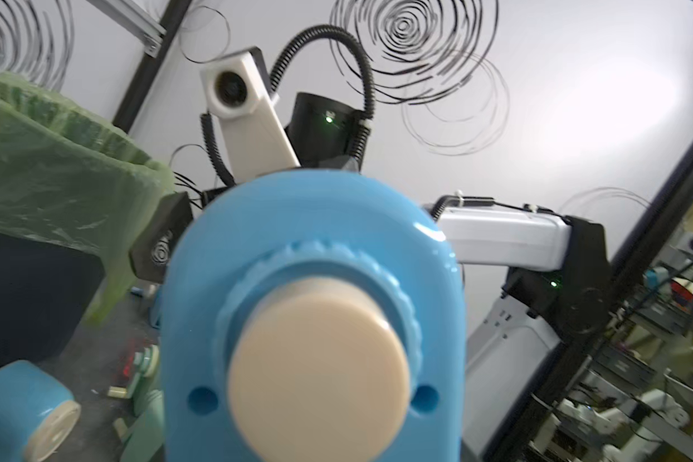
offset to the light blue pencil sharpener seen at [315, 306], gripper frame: 0 in right / 2 in up / 1 in back.
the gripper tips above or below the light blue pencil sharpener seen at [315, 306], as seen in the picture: Below.
